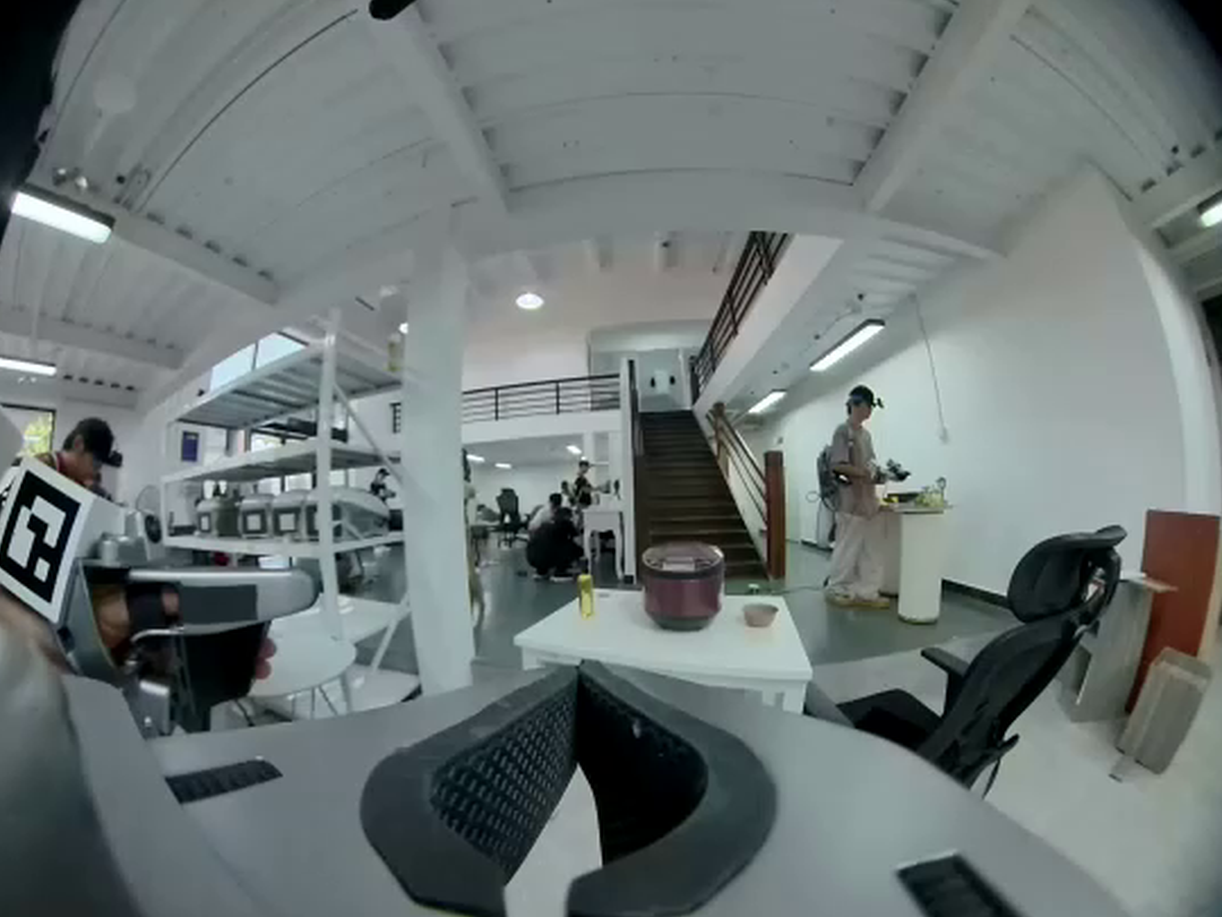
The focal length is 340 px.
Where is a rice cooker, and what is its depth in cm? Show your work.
Position in the image: (682, 585)
Edge pixels: (643, 586), (723, 586)
Size in the image = 723 − 643 = 80 px
Real size ≈ 22.8 cm
Depth = focal length × real size ÷ size in the image = 340 × 22.8 ÷ 80 = 96.9 cm
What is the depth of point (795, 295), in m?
2.184
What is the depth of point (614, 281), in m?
7.196
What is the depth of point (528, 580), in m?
3.756
